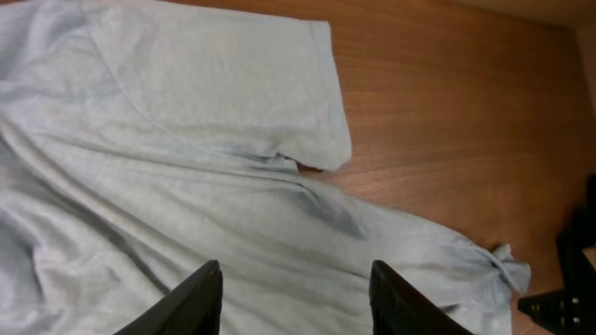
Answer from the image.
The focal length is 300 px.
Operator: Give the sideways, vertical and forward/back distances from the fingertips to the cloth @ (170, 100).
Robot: Left 10.2 centimeters / up 1.4 centimeters / forward 17.0 centimeters
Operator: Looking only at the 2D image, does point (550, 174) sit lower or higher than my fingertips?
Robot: Higher
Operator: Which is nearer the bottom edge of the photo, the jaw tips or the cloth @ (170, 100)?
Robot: The jaw tips
